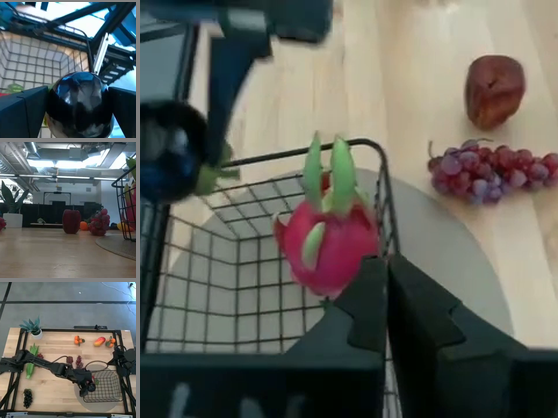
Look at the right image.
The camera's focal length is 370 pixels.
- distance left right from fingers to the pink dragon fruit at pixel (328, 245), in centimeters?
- left: 2.0 cm
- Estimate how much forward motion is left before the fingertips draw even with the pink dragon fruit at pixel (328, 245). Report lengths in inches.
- 7.3 in
